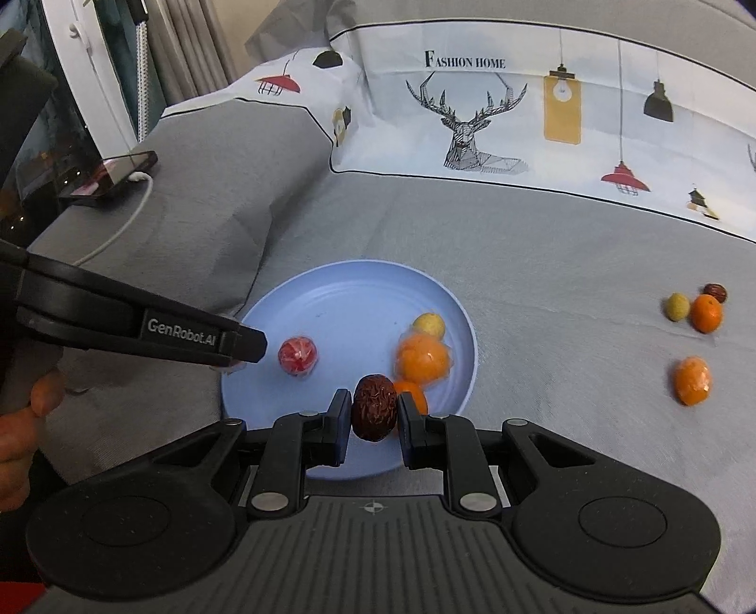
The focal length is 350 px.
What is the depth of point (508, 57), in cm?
41.0
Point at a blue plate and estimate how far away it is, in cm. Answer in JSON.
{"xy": [340, 302], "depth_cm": 32.1}
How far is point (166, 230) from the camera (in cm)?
25.7
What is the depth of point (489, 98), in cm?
46.2
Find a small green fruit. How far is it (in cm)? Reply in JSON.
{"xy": [677, 306], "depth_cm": 24.6}
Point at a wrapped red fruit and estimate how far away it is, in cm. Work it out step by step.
Pixel: (298, 356)
Opposite edges: (294, 336), (301, 375)
Size in pixels = √((301 − 294)² + (375 − 336)²) = 40 px
Physical size ≈ 3.1 cm
Depth = focal length × physical size ÷ size in pixels = 350 × 3.1 ÷ 40 = 27.1 cm
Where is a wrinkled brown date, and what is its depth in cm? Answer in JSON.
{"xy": [375, 407], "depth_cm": 12.9}
